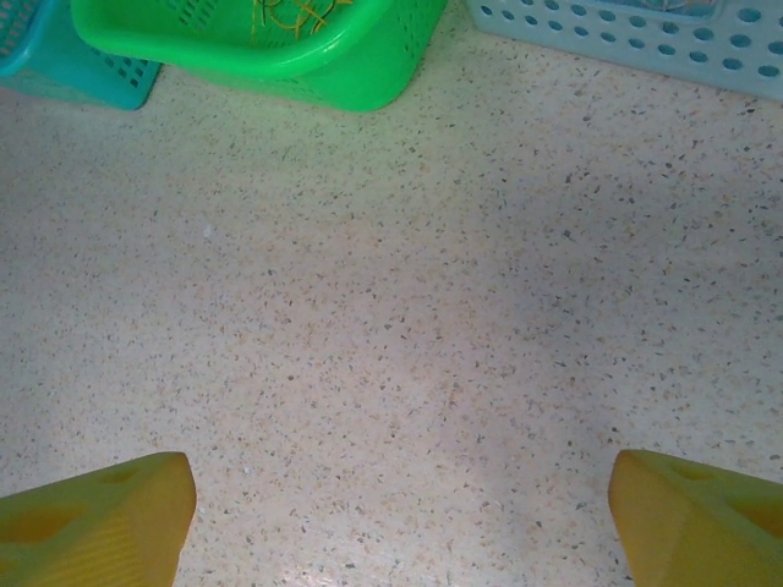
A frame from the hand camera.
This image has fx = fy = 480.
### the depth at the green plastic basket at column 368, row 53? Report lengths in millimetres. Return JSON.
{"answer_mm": 256}

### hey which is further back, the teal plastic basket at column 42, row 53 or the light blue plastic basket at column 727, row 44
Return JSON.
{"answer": "teal plastic basket"}

